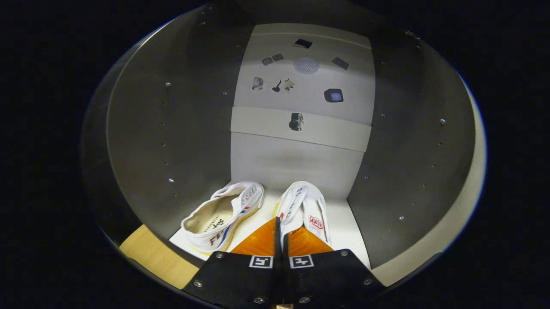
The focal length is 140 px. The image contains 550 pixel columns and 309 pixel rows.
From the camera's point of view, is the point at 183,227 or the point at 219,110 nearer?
the point at 183,227

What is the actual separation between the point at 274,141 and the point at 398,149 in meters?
0.25

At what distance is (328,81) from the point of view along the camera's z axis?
0.26 meters

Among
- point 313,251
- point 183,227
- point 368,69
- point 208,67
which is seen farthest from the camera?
point 368,69

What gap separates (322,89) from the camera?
267 mm

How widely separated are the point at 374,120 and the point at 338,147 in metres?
0.11

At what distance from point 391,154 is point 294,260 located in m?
0.23

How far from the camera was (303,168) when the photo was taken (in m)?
0.33

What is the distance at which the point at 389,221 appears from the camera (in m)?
0.14

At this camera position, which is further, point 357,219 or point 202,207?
point 357,219

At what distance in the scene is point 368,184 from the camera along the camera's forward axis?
244mm

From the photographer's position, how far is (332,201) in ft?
1.07

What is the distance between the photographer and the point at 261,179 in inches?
13.97

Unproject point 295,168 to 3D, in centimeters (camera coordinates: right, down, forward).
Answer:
(3.8, 2.1, 32.9)

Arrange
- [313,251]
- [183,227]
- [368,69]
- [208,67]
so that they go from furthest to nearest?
[368,69] > [208,67] > [183,227] > [313,251]

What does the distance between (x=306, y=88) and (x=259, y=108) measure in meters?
0.12

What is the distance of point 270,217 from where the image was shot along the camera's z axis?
0.829 feet

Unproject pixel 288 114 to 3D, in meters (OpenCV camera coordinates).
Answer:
(0.022, -0.115, 0.293)

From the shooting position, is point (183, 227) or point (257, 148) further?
point (257, 148)

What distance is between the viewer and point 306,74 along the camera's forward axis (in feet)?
0.86

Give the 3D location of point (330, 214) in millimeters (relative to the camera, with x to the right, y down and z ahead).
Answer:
(112, 137, 272)

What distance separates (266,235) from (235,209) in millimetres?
100

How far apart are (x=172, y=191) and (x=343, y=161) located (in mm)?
346
